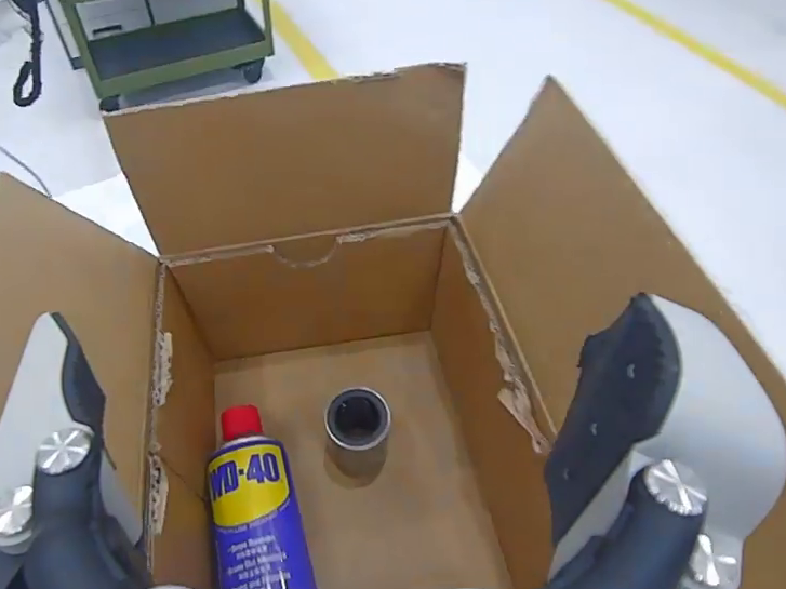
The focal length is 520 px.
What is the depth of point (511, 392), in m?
0.317
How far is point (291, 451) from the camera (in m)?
0.452
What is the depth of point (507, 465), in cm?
35.6
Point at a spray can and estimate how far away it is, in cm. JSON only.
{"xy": [260, 538], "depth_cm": 35.5}
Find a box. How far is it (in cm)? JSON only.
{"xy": [318, 262], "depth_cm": 41.2}
